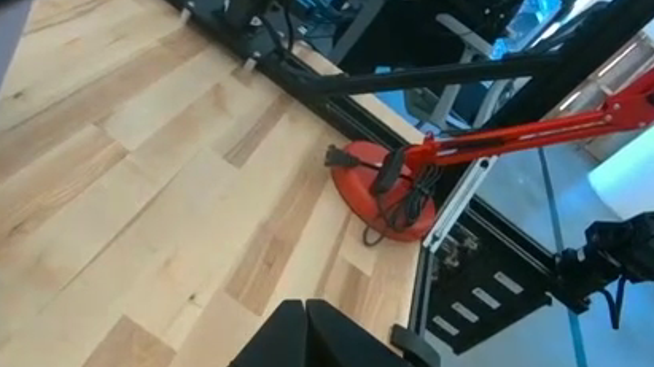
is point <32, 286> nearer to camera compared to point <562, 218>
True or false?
True

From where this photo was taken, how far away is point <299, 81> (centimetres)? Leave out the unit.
71.1

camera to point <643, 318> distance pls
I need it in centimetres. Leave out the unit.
345.7

